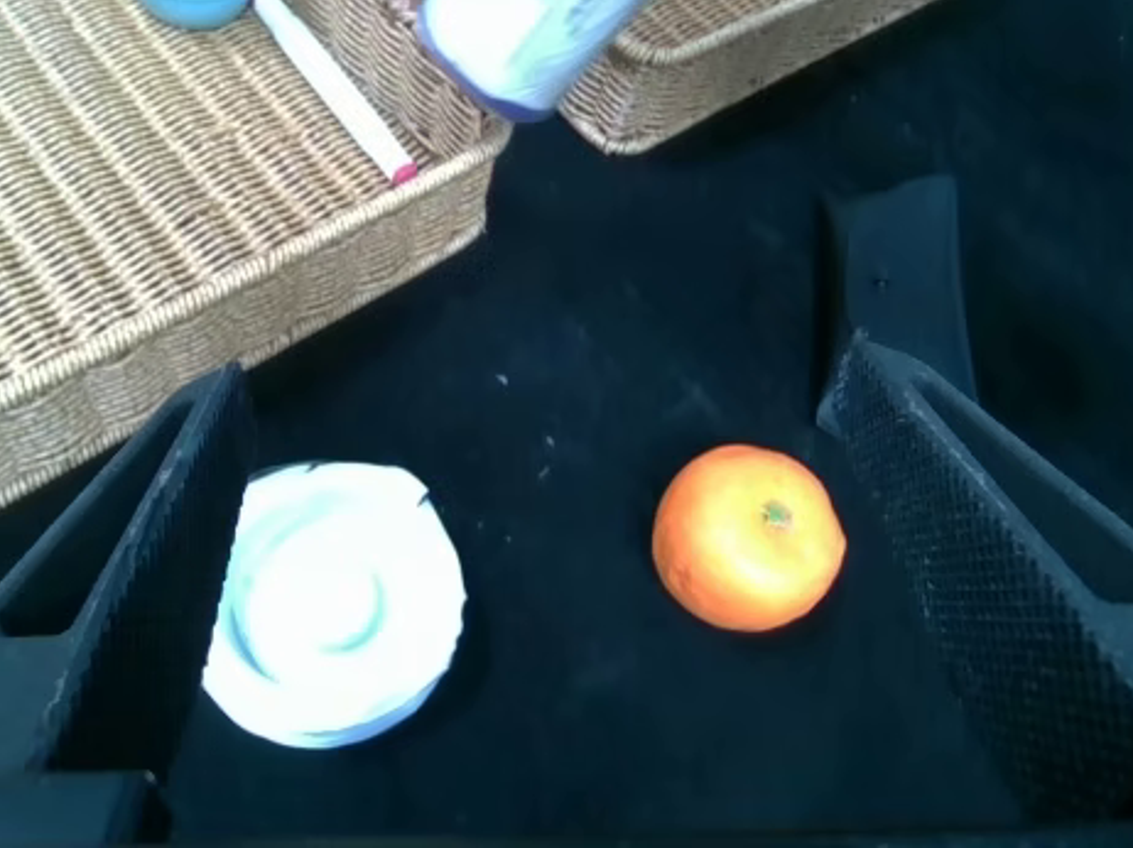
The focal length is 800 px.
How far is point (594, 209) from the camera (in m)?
0.435
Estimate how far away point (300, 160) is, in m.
0.407
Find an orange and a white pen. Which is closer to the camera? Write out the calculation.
Orange: pixel (749, 537), depth ≈ 30.4 cm
White pen: pixel (332, 89), depth ≈ 41.8 cm
Depths: 30.4 < 41.8
Closer: orange
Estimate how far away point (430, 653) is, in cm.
28.4
